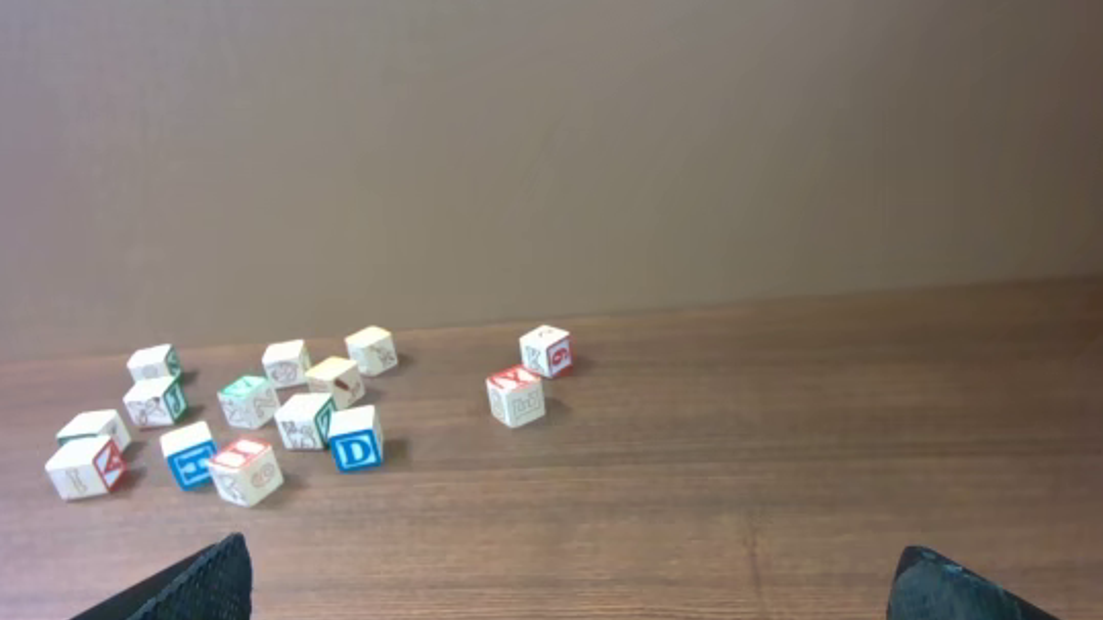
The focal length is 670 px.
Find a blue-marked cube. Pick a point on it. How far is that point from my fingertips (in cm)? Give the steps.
Where the fingertips would meet: at (569, 577), depth ≈ 9.5 cm
Blue-marked cube: at (357, 428), depth ≈ 43.7 cm
Ahead = object depth − fingertip depth = 43.7 − 9.5 = 34.2 cm
Right of the fingertips ≈ -14.1 cm
Down from the fingertips ≈ 2.8 cm
Straight-line distance = √(ahead² + right² + down²) = √(34.2² + (-14.1)² + 2.8²) = 37.1 cm
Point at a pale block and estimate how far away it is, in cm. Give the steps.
Location: (242, 467)
Edge pixels: (220, 491), (272, 452)
Size in pixels = √((272 − 220)² + (491 − 452)²) = 65 px
Real size ≈ 4.0 cm
Depth = focal length × real size / size in pixels = 670 × 4.0 / 65 = 41.2 cm
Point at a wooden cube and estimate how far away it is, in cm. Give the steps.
Location: (82, 467)
Edge pixels: (79, 438), (91, 496)
Size in pixels = √((91 − 79)² + (496 − 438)²) = 59 px
Real size ≈ 4.1 cm
Depth = focal length × real size / size in pixels = 670 × 4.1 / 59 = 46.6 cm
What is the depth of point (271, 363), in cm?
55.0
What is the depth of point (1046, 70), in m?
0.526
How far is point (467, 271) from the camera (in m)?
0.624
